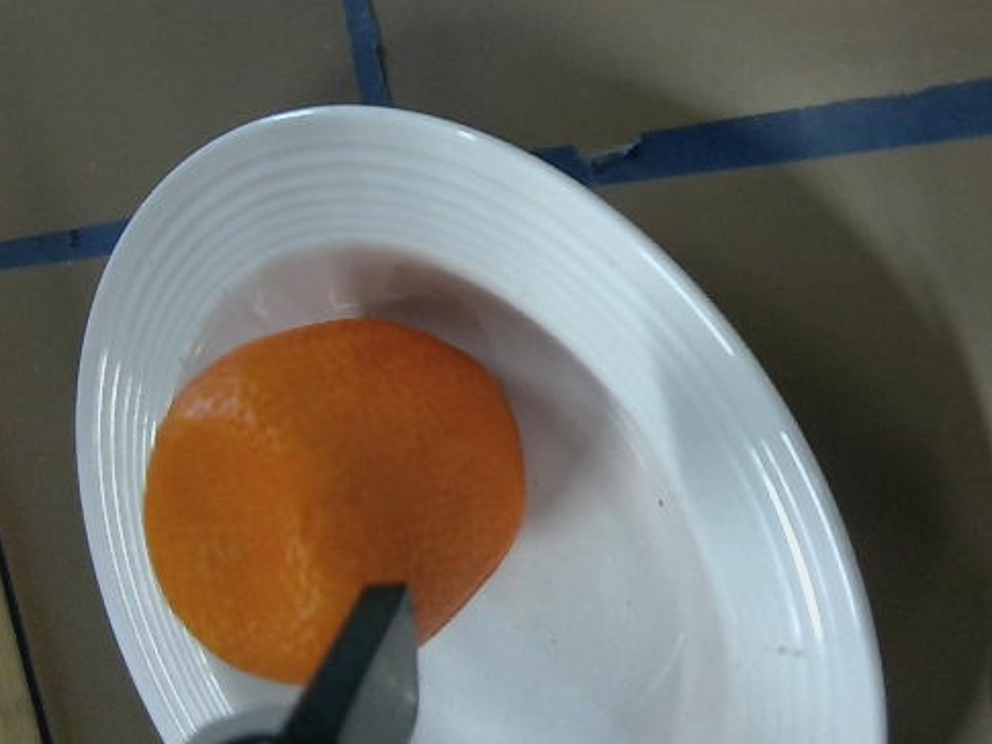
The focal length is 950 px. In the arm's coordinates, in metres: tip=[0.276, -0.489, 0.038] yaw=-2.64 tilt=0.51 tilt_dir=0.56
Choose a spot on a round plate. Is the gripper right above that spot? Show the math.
Round plate: at (675, 595)
Going straight down, the gripper lands at: (738, 557)
Gap right in the image ~ -0.021 m
Gap up in the image ~ -0.020 m
Image right, in the arm's axes = (cos(yaw), sin(yaw)) = (cos(-2.64), sin(-2.64)) = (-0.877, -0.481)
Image up, in the arm's axes = (-sin(yaw), cos(yaw)) = (0.481, -0.877)
Move = gap right * image right + gap up * image up = -0.021 * (-0.877, -0.481) + (-0.020) * (0.481, -0.877) = (0.009, 0.028) m
Goal = tip + move = (0.276, -0.489) + (0.009, 0.028) = (0.285, -0.461) m
Length of the move = sqrt(0.009**2 + 0.028**2) = 0.029 m
Lined up (within 0.02 m)? 0.029 >= 0.02, so no
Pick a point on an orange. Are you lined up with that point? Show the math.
Orange: at (334, 460)
Going straight down, the gripper lands at: (738, 557)
Gap right in the image ~ -0.065 m
Gap up in the image ~ 0.020 m
Image right, in the arm's axes = (cos(yaw), sin(yaw)) = (cos(-2.64), sin(-2.64)) = (-0.877, -0.481)
Image up, in the arm's axes = (-sin(yaw), cos(yaw)) = (0.481, -0.877)
Move = gap right * image right + gap up * image up = -0.065 * (-0.877, -0.481) + 0.020 * (0.481, -0.877) = (0.067, 0.014) m
Goal = tip + move = (0.276, -0.489) + (0.067, 0.014) = (0.343, -0.475) m
Length of the move = sqrt(0.067**2 + 0.014**2) = 0.068 m
Lined up (within 0.02 m)? 0.068 >= 0.02, so no
